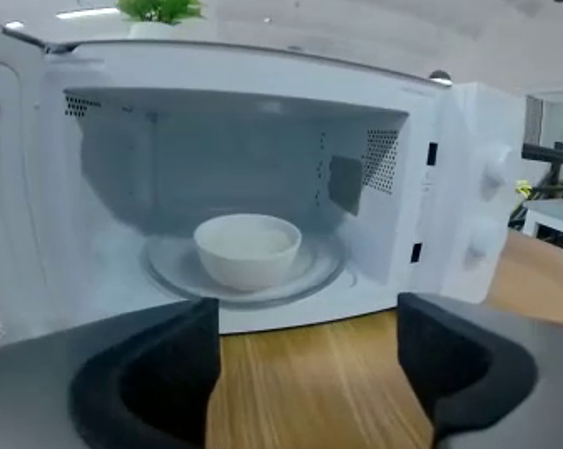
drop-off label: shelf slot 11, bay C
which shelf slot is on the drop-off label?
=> Slot 11
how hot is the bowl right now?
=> Can't tell temperature from a photo.
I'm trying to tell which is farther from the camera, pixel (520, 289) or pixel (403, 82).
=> pixel (520, 289)
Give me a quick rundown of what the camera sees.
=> A white microwave stands open on a wood-grain surface, with a white bowl on its glass turntable. Two dark gripper fingers come in from the bottom corners. A green plant sits on top, and there's a bright, slightly blurry room behind.
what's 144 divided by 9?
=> 16
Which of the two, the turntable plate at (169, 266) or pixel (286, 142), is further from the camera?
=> pixel (286, 142)
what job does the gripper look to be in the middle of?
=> It looks to be putting a bowl into the microwave or taking it out.
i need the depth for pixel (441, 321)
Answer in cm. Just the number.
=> 6.1
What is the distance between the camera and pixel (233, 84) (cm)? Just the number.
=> 15.9
